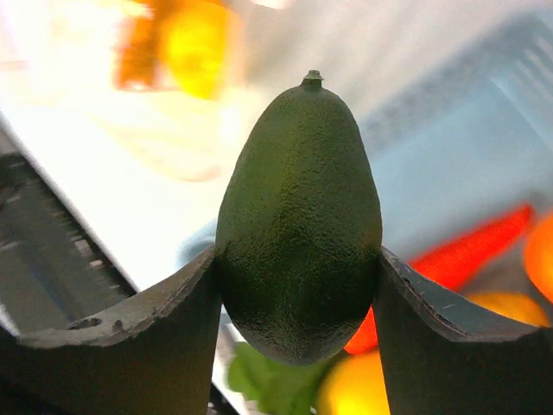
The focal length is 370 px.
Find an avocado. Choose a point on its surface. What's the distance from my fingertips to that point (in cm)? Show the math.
Where the fingertips would meet: pixel (298, 252), depth ≈ 14.9 cm
Avocado: pixel (300, 217), depth ≈ 10.8 cm
Forward = object depth − fingertip depth = 10.8 − 14.9 = -4.1 cm
Right of the fingertips ≈ 0.1 cm
Down from the fingertips ≈ -1.5 cm
Total distance = √(forward² + right² + down²) = √((-4.1)² + 0.1² + (-1.5)²) = 4.4 cm
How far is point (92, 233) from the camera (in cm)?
38.2
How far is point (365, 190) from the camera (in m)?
0.12
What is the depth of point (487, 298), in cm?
25.8
